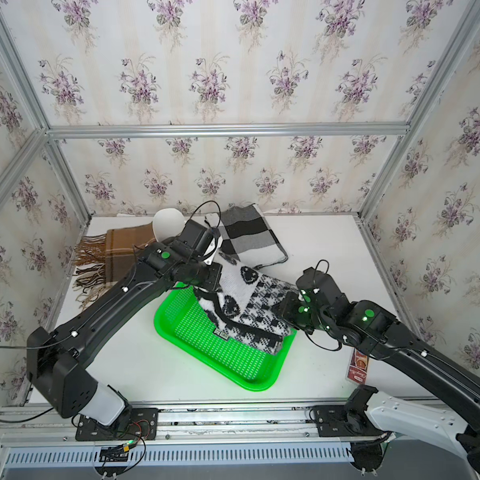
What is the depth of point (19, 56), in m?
0.802
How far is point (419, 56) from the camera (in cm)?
82.7
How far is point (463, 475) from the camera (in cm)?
71.1
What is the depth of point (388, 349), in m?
0.474
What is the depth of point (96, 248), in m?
1.115
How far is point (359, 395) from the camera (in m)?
0.674
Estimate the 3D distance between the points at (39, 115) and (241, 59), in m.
0.636
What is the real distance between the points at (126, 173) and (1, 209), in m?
0.467
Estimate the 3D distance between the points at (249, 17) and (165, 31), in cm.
22.6
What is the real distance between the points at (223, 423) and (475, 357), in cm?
68.1
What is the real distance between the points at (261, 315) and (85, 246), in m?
0.754
